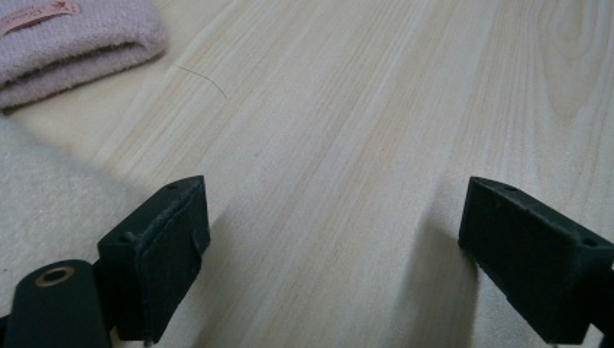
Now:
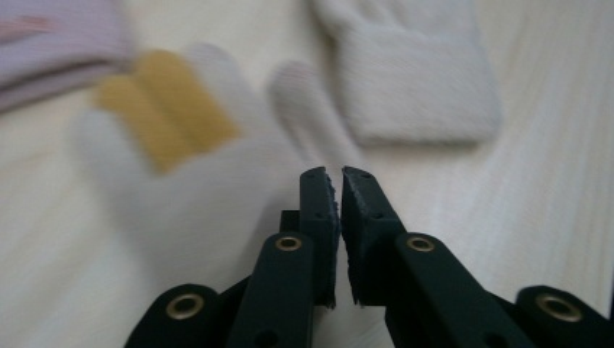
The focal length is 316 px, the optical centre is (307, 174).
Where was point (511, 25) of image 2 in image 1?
out of view
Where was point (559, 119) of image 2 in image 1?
out of view
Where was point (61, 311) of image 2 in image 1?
hidden
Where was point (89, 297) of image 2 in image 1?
hidden
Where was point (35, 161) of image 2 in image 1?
[57, 155]
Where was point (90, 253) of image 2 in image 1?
hidden
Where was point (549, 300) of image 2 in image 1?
on the gripper
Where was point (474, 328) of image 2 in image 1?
on the gripper
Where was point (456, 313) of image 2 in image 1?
on the gripper
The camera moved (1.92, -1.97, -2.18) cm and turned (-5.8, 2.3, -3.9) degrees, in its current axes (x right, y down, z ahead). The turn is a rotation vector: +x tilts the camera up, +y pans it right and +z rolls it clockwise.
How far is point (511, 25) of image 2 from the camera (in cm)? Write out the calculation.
Same point in image 1: out of view, so can't triangulate
Depth ≈ 18.4 cm
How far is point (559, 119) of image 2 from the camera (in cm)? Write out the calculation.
Same point in image 1: out of view, so can't triangulate
Depth ≈ 16.1 cm
